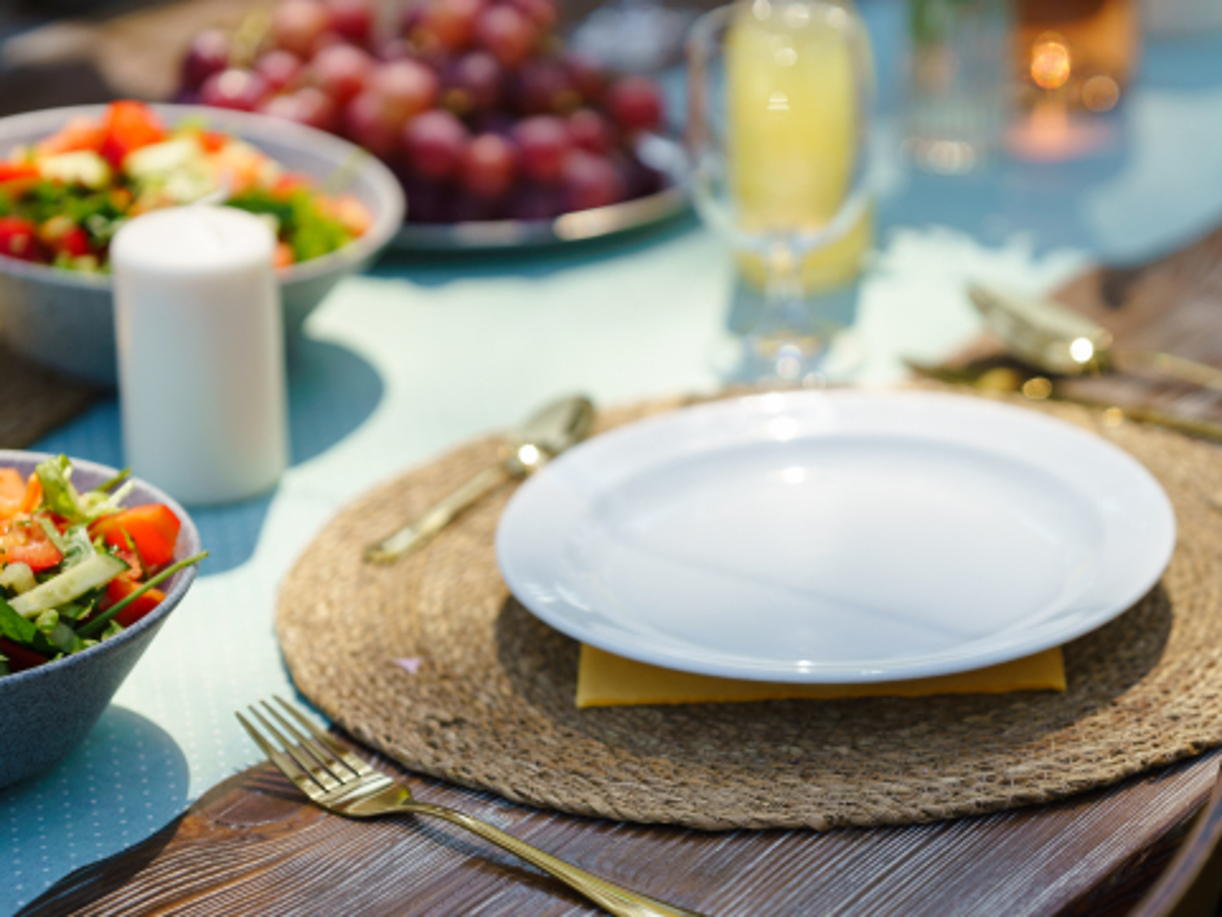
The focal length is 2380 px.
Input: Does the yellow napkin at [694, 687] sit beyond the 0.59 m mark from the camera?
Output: yes
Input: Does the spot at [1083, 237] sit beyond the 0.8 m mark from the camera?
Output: yes
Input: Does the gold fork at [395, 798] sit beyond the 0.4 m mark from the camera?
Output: yes
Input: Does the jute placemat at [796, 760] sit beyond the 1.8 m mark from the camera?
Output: no
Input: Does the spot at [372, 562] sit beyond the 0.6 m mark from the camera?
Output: yes
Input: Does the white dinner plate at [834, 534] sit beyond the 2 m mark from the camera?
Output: no
